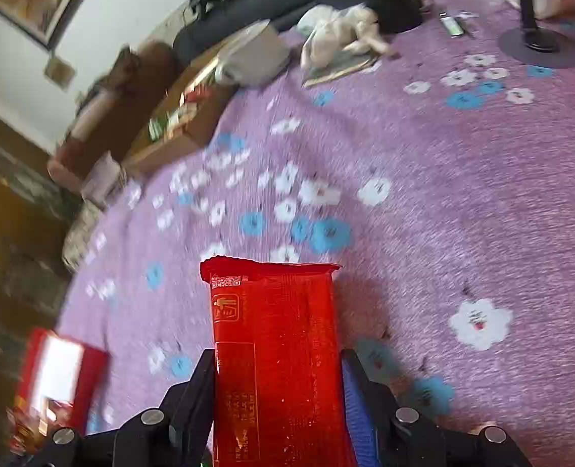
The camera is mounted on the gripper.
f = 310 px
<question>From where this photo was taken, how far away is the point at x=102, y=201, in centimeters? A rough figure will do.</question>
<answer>41 cm, roughly.</answer>
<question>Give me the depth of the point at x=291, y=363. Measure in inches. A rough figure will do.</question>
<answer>Looks like 4 in.</answer>
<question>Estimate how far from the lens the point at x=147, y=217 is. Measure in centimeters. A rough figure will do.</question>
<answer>35 cm or so.</answer>
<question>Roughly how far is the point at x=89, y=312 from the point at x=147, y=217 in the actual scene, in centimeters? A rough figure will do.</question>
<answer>Approximately 15 cm.</answer>
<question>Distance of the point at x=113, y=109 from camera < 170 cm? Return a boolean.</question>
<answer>true</answer>
